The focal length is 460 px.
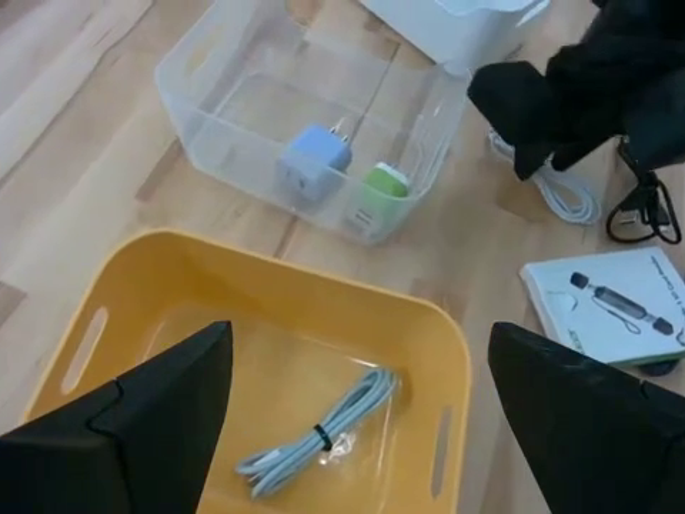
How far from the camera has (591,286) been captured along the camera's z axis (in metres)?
0.355

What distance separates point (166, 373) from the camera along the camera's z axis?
0.246 ft

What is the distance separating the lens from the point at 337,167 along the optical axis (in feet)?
1.167

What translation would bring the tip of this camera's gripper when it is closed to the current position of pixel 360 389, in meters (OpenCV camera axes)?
(0.006, 0.067, 0.196)

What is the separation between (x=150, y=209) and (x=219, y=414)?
28.7 cm

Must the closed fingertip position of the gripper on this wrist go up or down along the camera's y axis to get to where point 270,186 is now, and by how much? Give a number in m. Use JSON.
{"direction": "up", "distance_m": 0.072}

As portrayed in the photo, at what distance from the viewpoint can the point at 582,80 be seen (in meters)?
0.309

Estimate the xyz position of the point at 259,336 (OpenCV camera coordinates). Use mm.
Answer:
(-58, 54, 315)

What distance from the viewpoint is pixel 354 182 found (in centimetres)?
28.5

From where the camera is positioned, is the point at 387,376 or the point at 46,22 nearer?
the point at 387,376

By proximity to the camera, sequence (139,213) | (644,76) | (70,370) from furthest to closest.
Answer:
(139,213) > (644,76) > (70,370)

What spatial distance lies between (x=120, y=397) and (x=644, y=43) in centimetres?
33.4

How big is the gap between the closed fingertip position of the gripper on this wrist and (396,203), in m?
0.194

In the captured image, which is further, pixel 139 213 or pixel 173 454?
pixel 139 213

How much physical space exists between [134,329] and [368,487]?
17.7cm

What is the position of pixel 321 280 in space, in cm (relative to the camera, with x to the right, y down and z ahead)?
(-1.2, 1.3, 26.1)

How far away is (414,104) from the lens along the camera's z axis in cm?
43.0

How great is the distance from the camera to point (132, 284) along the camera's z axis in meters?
0.263

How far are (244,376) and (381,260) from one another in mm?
133

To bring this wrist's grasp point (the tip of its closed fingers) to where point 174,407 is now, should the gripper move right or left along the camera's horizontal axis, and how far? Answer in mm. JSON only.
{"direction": "left", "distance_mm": 32}

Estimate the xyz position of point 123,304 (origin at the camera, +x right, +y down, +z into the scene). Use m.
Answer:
(-0.128, 0.028, 0.263)

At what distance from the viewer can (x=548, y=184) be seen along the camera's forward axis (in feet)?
1.349

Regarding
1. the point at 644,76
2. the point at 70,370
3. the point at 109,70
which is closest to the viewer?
the point at 70,370

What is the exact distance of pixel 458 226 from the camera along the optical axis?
38.2cm

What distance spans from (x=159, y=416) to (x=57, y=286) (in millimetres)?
297

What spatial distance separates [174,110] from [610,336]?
340 millimetres

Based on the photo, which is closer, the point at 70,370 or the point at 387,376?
the point at 70,370
